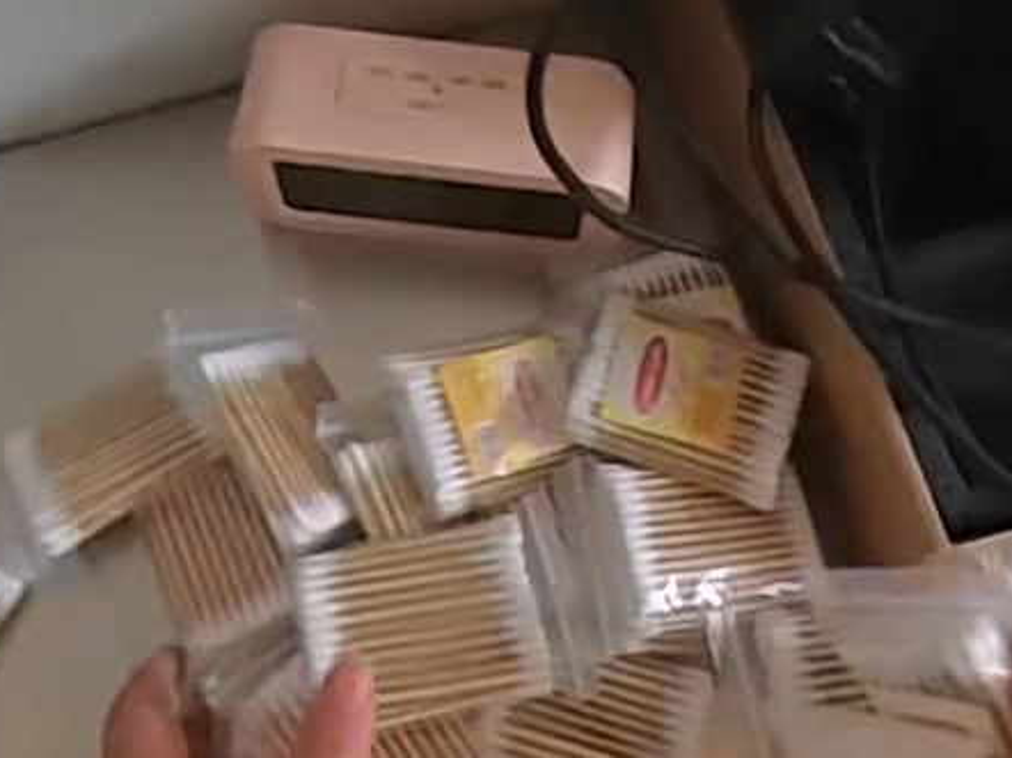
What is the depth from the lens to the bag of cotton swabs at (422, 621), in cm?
42.3
